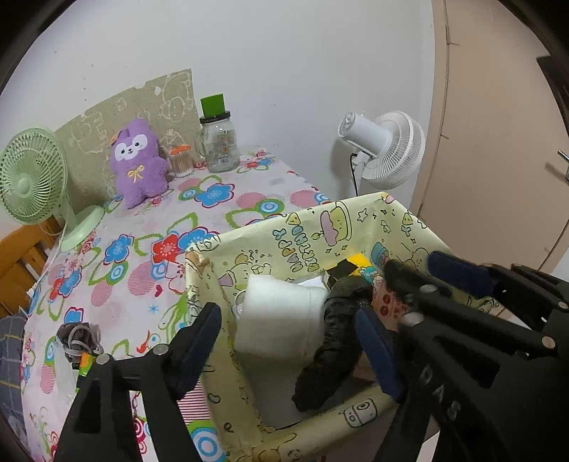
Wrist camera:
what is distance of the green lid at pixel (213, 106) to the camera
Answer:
384 mm
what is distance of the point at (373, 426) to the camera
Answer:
71 mm
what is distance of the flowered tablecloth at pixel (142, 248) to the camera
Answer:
312 mm
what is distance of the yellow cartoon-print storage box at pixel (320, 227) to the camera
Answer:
193 mm
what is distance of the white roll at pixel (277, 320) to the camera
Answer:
168 mm
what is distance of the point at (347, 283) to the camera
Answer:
159 mm
